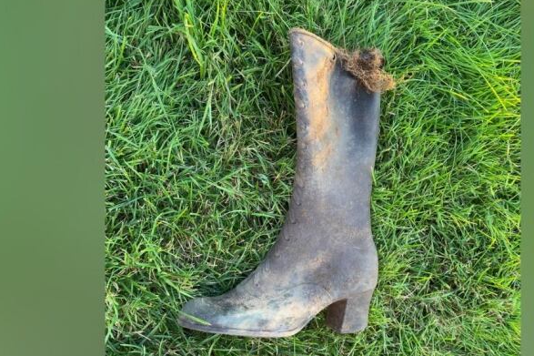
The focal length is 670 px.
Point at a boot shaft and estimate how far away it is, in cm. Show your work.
Location: (332, 133)
Endpoints: (317, 36), (345, 224)
Size in the image = sqrt((345 - 317)^2 + (224 - 36)^2) = 190 px
True size ≈ 22.5 cm
Depth = focal length * true size / size in the image = 670 * 22.5 / 190 = 79.3 cm
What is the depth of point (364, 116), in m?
0.804
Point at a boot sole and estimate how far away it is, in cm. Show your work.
Location: (335, 319)
Endpoints: (182, 326), (367, 311)
Size in the image = sqrt((367 - 182)^2 + (326 - 311)^2) = 186 px
True size ≈ 22.7 cm
Depth = focal length * true size / size in the image = 670 * 22.7 / 186 = 81.8 cm
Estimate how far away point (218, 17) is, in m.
0.826
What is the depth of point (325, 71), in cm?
79.2
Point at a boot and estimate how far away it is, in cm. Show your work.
Location: (315, 208)
Endpoints: (282, 334), (356, 53)
Size in the image = sqrt((356 - 282)^2 + (334 - 53)^2) = 291 px
True size ≈ 34.7 cm
Depth = focal length * true size / size in the image = 670 * 34.7 / 291 = 79.9 cm
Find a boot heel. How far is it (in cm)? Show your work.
Location: (349, 313)
Endpoints: (329, 327), (373, 291)
Size in the image = sqrt((373 - 329)^2 + (327 - 291)^2) = 57 px
True size ≈ 6.8 cm
Depth = focal length * true size / size in the image = 670 * 6.8 / 57 = 79.9 cm
